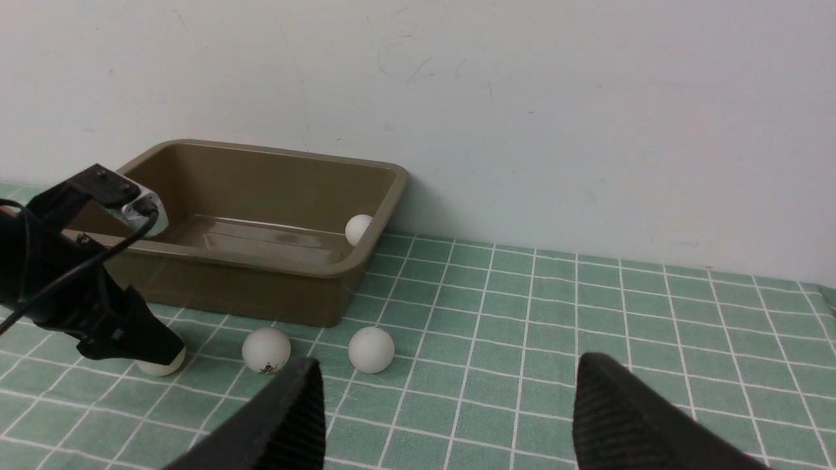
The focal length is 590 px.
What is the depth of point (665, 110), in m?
0.584
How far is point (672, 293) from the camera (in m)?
0.636
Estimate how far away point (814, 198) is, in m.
0.607
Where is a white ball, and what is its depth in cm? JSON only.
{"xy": [369, 344], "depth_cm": 50.6}
